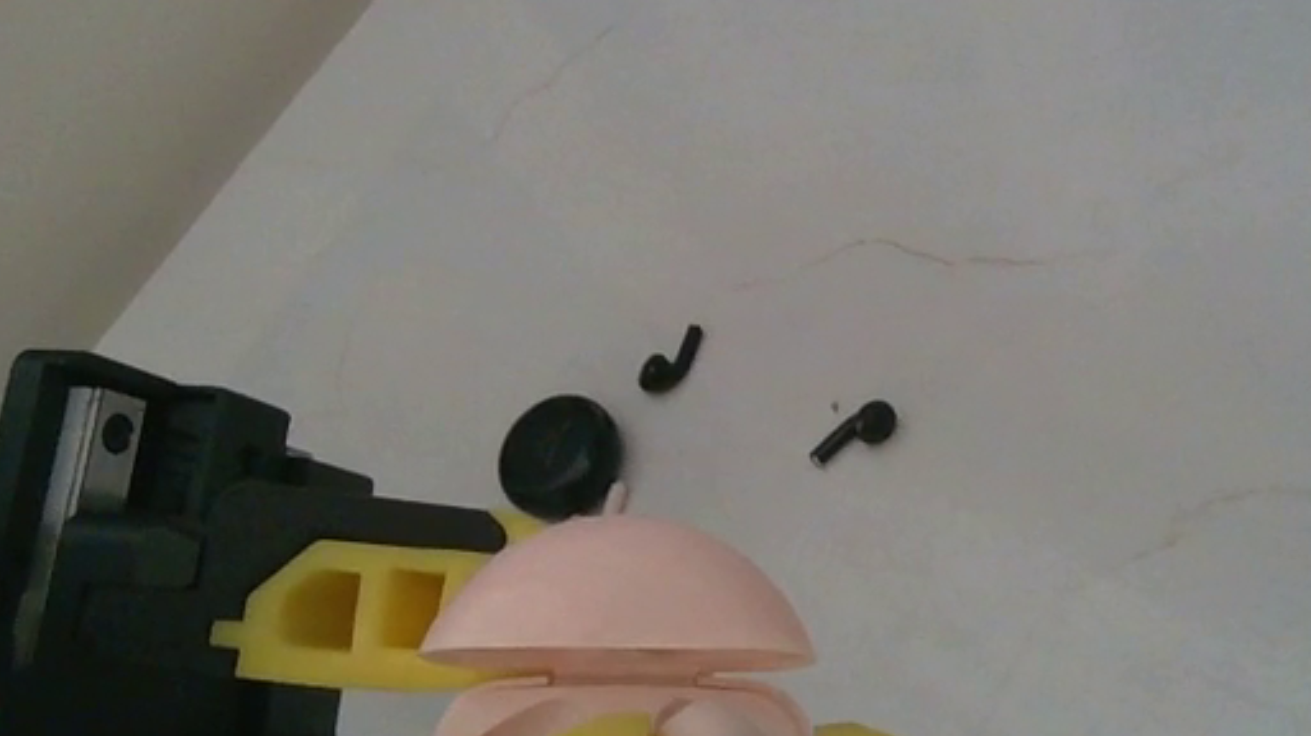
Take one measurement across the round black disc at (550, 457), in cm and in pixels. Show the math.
True size ~ 4.7 cm
Edges: (499, 457), (622, 457)
Size in pixels = 622 - 499 = 123 px
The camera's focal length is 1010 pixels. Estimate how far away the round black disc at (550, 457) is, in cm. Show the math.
Depth = focal length * true size / size in pixels = 1010 * 4.7 / 123 = 38.6 cm
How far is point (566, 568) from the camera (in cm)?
11.6
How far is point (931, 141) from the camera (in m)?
0.391
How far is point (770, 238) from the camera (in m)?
0.402
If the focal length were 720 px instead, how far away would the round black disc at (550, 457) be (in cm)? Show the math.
Depth = focal length * true size / size in pixels = 720 * 4.7 / 123 = 27.5 cm
